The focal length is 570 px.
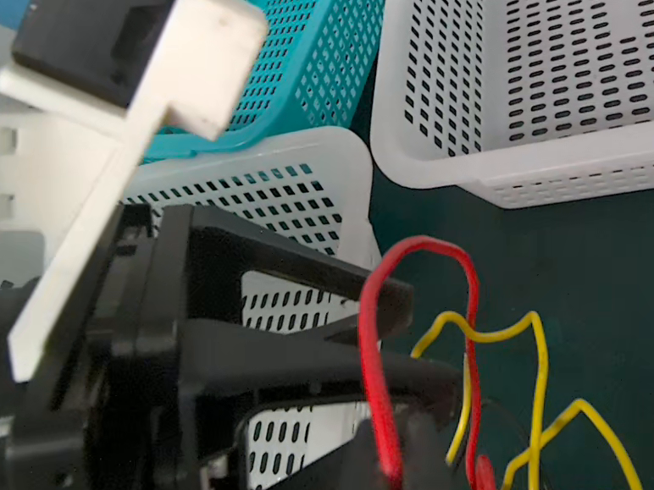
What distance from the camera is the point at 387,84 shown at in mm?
310

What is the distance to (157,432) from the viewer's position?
0.141 meters

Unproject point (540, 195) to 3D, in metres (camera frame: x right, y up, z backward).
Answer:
(0.125, 0.028, -0.320)

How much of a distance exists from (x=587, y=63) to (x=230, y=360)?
1.068ft

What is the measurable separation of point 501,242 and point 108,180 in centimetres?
27.6

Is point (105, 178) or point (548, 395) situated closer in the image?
point (105, 178)

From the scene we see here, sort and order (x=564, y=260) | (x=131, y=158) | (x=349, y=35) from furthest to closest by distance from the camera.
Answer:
(x=349, y=35)
(x=564, y=260)
(x=131, y=158)

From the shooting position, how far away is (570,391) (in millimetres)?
300

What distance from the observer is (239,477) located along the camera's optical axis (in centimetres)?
15.9

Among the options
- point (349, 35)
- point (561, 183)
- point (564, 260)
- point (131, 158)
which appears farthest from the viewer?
point (349, 35)

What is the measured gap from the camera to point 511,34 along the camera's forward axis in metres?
0.405

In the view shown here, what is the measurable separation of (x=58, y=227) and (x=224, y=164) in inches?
8.79

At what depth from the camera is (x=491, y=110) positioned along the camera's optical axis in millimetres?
384

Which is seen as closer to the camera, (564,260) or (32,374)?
(32,374)

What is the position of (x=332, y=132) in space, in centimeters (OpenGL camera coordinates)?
(0.5, 6.1, -31.7)

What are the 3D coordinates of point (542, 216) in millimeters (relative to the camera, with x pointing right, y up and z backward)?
(135, 17, -344)

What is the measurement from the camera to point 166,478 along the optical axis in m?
0.141

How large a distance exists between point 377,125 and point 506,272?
118mm

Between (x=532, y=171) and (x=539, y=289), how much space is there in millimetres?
107

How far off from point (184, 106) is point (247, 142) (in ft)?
0.742

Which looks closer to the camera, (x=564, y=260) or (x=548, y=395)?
(x=548, y=395)

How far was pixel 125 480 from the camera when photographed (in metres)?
0.136

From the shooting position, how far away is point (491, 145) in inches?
14.75
